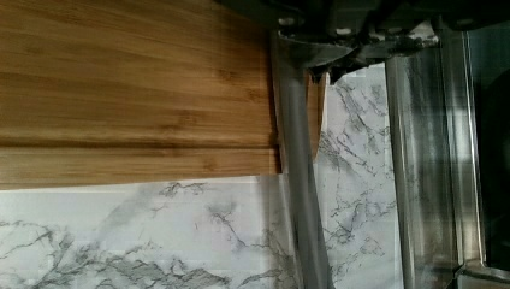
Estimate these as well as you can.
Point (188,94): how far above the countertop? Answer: Its height is 1.9 cm.
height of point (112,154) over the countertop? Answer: Its height is 1.8 cm.
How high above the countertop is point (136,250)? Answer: It's 0.0 cm up.
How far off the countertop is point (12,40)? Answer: It's 1.9 cm up.
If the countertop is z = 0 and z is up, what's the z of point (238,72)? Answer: Its height is 1.9 cm.
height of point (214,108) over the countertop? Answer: Its height is 1.9 cm.
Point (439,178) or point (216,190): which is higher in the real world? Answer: Point (439,178) is higher.
